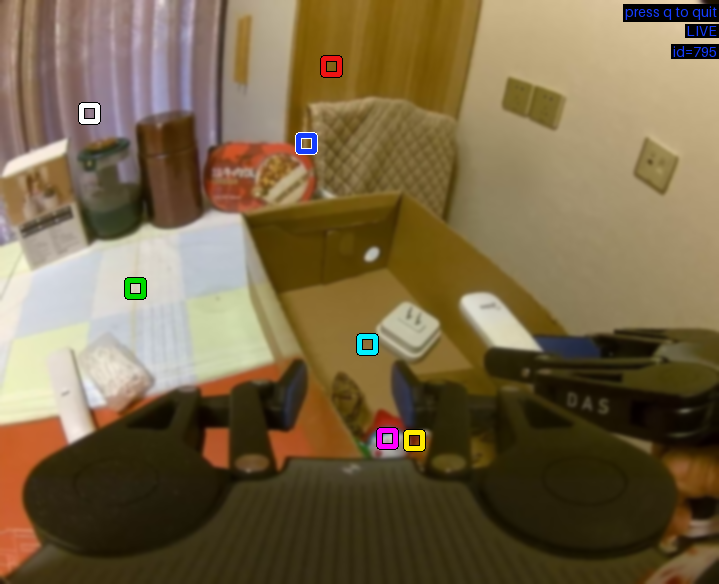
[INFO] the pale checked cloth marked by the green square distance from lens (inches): 16.0
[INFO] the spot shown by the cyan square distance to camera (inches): 15.4
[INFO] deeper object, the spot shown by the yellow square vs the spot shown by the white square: spot shown by the white square
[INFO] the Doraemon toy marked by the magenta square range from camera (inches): 10.1
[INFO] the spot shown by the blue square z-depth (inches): 25.6
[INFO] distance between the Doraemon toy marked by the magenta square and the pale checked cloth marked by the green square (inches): 15.3
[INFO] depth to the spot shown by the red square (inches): 23.1
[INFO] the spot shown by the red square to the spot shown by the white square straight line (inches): 42.7
